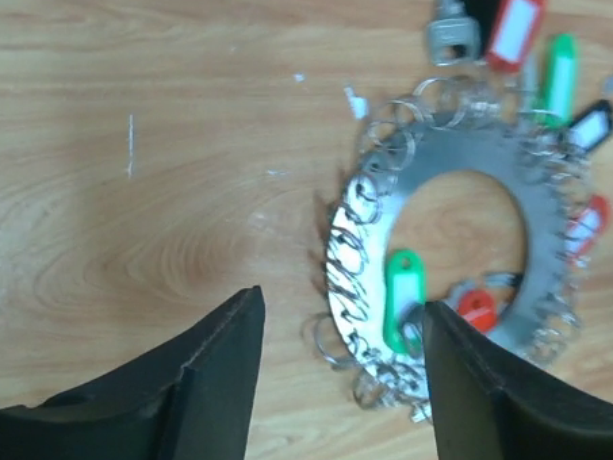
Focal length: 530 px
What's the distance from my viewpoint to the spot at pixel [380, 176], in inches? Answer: approximately 9.1 in
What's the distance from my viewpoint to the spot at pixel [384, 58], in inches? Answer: approximately 9.1 in
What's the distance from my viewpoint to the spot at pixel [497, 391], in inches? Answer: approximately 3.2 in
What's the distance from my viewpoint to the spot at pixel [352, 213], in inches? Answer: approximately 9.0 in
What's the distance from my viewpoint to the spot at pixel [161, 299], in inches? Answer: approximately 8.1 in
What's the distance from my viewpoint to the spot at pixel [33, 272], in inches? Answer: approximately 7.4 in
